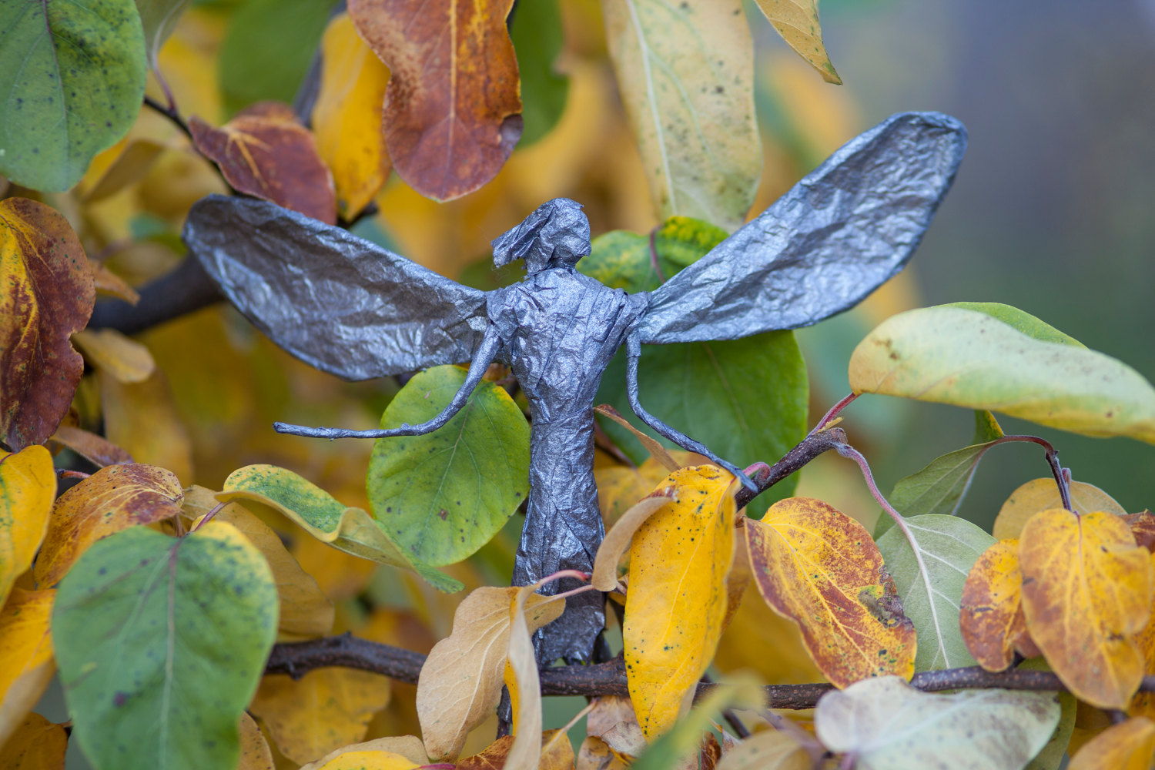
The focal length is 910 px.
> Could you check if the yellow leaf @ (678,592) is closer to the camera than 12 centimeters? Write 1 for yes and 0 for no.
0
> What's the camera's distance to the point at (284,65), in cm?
34.6 centimeters.
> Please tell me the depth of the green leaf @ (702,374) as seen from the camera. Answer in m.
0.264 meters.
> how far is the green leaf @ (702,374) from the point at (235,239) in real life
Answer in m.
0.136 meters.
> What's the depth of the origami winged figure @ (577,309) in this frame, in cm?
22.2 centimeters.
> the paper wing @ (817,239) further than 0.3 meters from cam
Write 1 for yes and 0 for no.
0
